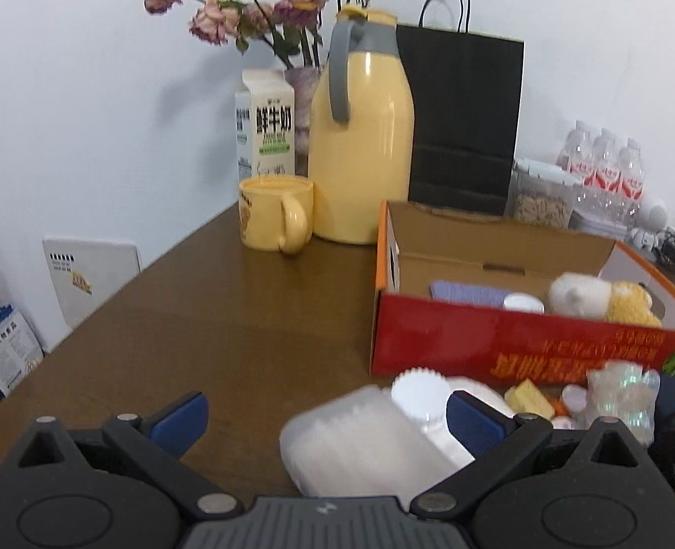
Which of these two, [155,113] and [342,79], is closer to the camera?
[342,79]

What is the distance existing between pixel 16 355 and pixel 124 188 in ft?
2.771

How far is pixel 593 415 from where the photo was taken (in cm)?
18.2

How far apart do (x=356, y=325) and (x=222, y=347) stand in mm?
114

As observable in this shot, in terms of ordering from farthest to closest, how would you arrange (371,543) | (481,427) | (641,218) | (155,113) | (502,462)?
1. (155,113)
2. (641,218)
3. (481,427)
4. (502,462)
5. (371,543)

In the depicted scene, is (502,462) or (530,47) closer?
(502,462)

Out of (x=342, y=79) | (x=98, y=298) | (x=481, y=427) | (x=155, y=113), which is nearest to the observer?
(x=481, y=427)

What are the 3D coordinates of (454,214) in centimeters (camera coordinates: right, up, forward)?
(13.7, 7.2, 42.2)

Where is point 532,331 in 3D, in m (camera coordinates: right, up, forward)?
(0.129, -0.036, 0.222)

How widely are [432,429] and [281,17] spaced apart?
516 millimetres

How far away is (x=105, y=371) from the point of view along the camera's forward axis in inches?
9.61

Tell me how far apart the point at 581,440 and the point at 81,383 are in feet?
0.997

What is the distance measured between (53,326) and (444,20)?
148.8cm

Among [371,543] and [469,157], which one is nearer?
[371,543]

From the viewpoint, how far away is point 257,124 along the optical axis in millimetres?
508

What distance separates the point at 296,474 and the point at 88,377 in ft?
0.631

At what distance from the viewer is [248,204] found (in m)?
0.437

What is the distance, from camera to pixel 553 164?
0.617 meters

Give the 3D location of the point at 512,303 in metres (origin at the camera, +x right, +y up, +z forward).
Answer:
(0.166, -0.025, 0.328)

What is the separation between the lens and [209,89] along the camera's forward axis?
67.2 cm

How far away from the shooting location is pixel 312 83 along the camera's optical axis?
0.516 m

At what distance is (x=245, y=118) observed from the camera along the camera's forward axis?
51.5 cm

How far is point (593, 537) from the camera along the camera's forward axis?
0.128 ft
